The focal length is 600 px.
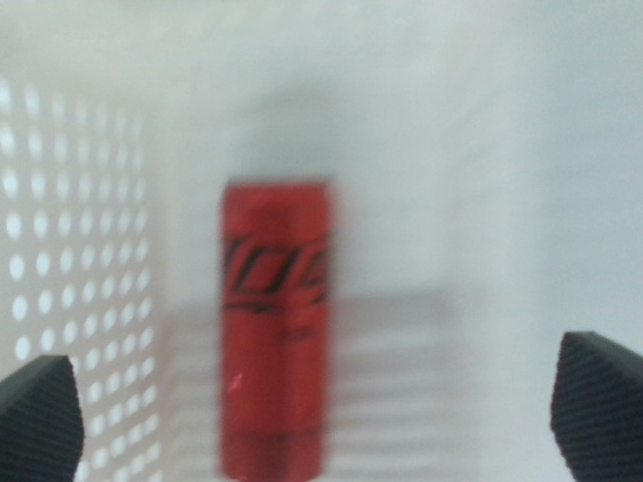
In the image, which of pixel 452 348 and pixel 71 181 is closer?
pixel 71 181

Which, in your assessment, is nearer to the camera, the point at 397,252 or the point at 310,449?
the point at 310,449

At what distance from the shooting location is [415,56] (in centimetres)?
30.7

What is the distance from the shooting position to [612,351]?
0.10 metres

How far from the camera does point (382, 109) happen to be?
310 millimetres

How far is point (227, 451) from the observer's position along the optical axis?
0.26 meters

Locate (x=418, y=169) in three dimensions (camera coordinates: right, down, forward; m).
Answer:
(0.049, -0.036, 0.310)

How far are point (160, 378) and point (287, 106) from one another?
0.516ft

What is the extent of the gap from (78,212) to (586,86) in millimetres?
246

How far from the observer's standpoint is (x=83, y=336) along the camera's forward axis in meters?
0.25

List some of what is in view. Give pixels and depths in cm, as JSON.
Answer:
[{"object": "bin", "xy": [62, 268], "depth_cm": 24.2}]

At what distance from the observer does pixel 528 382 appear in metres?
0.31

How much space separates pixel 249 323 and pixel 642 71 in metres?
0.23

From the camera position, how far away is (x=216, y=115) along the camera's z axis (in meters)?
0.33

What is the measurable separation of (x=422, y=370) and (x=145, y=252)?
15.2 cm

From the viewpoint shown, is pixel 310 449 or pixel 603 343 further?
pixel 310 449

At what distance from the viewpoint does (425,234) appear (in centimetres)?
31.0

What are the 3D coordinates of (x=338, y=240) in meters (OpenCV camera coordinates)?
(0.009, 0.000, 0.315)
